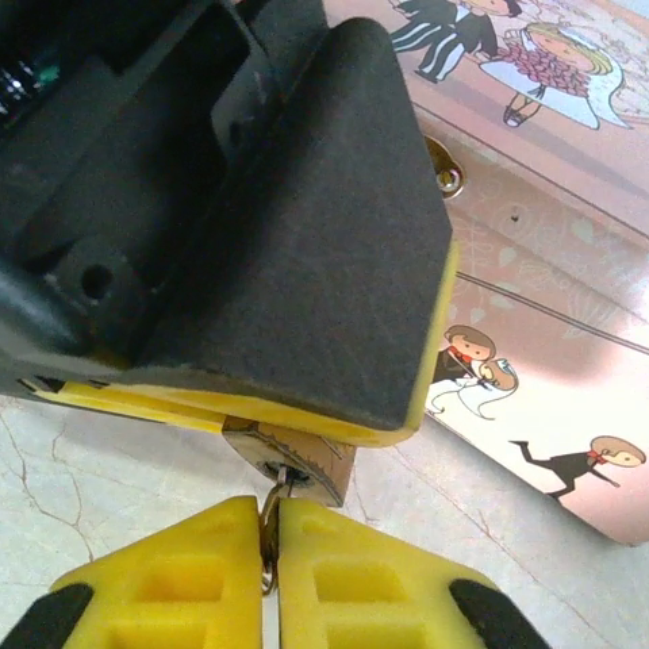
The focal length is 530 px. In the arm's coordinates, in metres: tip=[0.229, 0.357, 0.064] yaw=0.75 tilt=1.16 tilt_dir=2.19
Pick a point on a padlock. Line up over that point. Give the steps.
Padlock: at (304, 459)
Where the gripper would land: (269, 526)
Gap right in the image ≈ 0.001 m
Gap up in the image ≈ 0.007 m
Image right, in the arm's axes = (cos(yaw), sin(yaw)) = (cos(0.75), sin(0.75)) = (0.732, 0.682)
Image up, in the arm's axes = (-sin(yaw), cos(yaw)) = (-0.682, 0.732)
Move = gap right * image right + gap up * image up = 0.001 * (0.732, 0.682) + 0.007 * (-0.682, 0.732) = (-0.004, 0.006) m
Goal = tip + move = (0.229, 0.357) + (-0.004, 0.006) = (0.225, 0.363) m
Length of the move = sqrt((-0.004)^2 + 0.006^2) = 0.007 m
Lined up to begin with (within 0.02 m)? 0.007 < 0.02, so yes
